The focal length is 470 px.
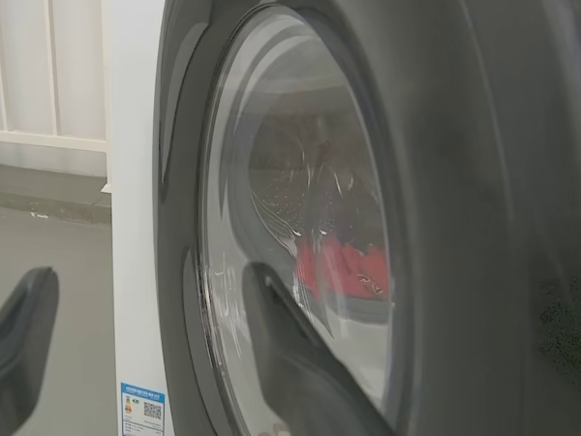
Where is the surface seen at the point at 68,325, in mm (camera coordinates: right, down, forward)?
(-479, 238, 957)

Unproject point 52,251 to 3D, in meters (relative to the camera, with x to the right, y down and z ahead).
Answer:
(-0.672, 0.097, 1.248)

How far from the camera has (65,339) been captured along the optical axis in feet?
2.971

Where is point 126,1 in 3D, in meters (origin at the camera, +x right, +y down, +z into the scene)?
(-0.162, -0.220, 0.457)

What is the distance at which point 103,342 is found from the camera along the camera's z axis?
0.920 metres

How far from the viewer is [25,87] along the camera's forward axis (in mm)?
1390

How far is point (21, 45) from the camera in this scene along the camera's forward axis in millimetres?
1338

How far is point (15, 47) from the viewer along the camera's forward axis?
1.340 metres

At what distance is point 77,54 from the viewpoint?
1.349m

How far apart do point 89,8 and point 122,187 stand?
1.031 meters

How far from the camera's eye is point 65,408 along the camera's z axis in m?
0.748

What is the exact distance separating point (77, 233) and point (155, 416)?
35.18 inches

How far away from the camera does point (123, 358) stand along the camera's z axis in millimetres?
617

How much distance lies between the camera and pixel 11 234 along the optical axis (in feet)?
4.275
